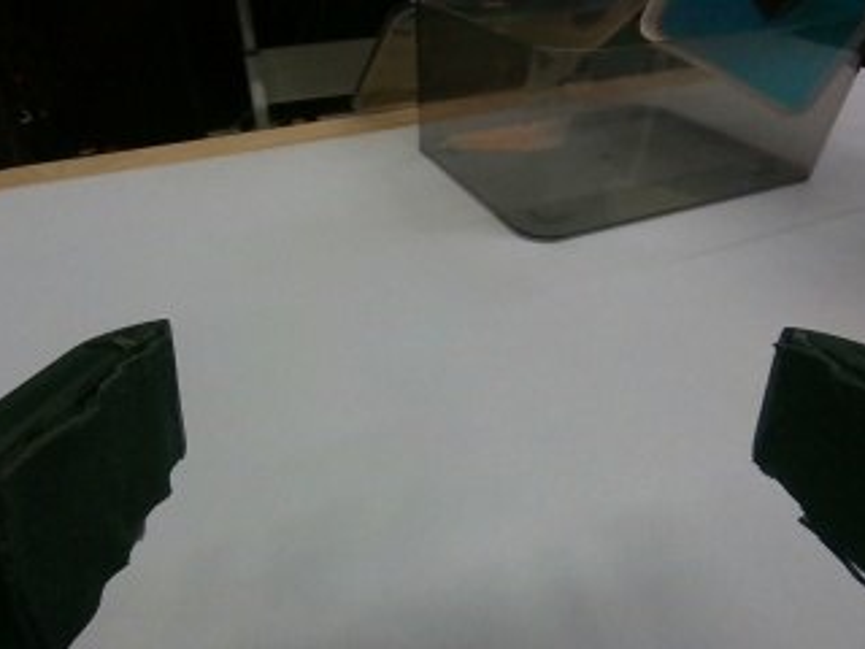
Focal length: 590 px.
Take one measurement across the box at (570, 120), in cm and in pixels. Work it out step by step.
Real size ≈ 25.3 cm
Edge pixels: (420, 120), (833, 120)
Apparent size = 833 - 420 = 413 px
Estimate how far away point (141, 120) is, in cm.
158.0
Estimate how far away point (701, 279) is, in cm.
28.9
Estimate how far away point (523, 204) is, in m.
0.31
